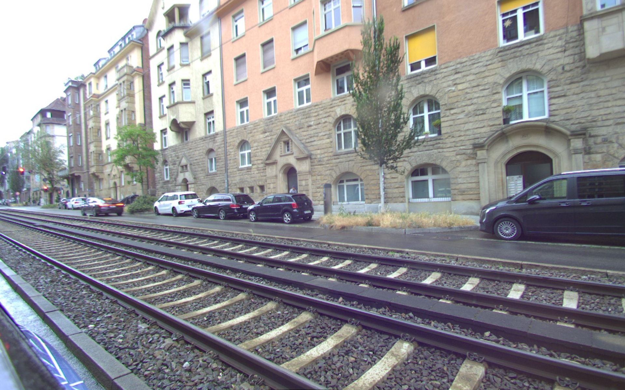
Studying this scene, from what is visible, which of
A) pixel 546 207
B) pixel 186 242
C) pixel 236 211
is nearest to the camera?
pixel 546 207

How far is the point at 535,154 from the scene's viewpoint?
43.5 feet

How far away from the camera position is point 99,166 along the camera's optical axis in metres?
44.9

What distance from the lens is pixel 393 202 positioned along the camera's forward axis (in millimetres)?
16763

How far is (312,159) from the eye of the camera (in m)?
20.2

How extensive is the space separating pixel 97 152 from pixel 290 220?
41.4 metres

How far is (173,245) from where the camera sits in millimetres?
9723

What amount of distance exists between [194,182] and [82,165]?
3375 centimetres

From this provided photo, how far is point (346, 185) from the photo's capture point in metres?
19.3

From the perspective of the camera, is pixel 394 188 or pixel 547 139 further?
pixel 394 188

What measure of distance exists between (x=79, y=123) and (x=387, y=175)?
5383 centimetres

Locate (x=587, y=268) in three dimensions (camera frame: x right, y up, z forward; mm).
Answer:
(7172, -1866, 8321)

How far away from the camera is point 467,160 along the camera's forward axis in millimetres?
14438

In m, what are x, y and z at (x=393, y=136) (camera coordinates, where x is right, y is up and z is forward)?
(3.28, 2.13, 12.50)

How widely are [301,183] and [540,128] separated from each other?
1255 cm

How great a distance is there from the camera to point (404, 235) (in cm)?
1132

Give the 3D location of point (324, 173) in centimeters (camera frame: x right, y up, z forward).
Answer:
(103, 119, 1969)

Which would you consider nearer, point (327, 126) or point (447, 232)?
point (447, 232)

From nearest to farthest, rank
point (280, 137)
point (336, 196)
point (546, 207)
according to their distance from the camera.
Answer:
point (546, 207) → point (336, 196) → point (280, 137)

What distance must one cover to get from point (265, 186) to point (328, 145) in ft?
20.3

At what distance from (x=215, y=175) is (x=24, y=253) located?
18197 millimetres

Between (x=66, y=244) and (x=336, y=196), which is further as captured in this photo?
(x=336, y=196)

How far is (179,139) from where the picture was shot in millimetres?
31208
